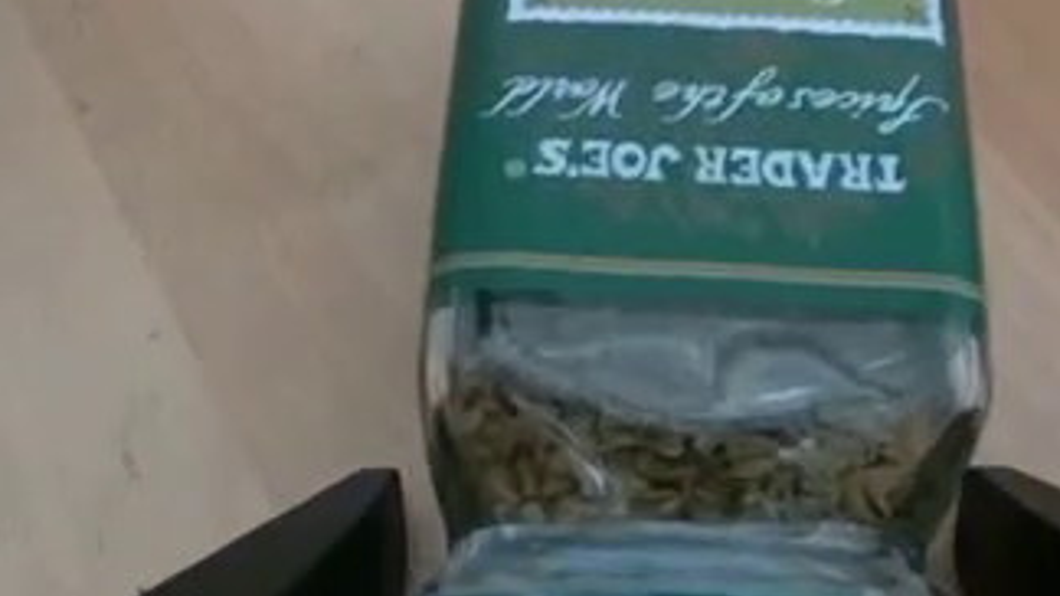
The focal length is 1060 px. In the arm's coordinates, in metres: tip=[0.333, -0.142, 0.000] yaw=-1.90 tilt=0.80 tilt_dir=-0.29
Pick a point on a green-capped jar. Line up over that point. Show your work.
Green-capped jar: at (711, 368)
Where the gripper would land: (675, 508)
Error right in the image ≈ 0.000 m
Error up in the image ≈ 0.000 m
Image right, in the arm's axes = (cos(yaw), sin(yaw)) = (cos(-1.90), sin(-1.90)) = (-0.323, -0.946)
Image up, in the arm's axes = (-sin(yaw), cos(yaw)) = (0.946, -0.323)
Move = error right × image right + error up × image up = 0.000 × (-0.323, -0.946) + 0.000 × (0.946, -0.323) = (0.000, 0.000) m
Goal = tip + move = (0.333, -0.142) + (0.000, 0.000) = (0.333, -0.142) m
Length of the move = √(0.000² + 0.000²) = 0.000 m
Lined up already (within 0.02 m)? 0.000 < 0.02, so yes
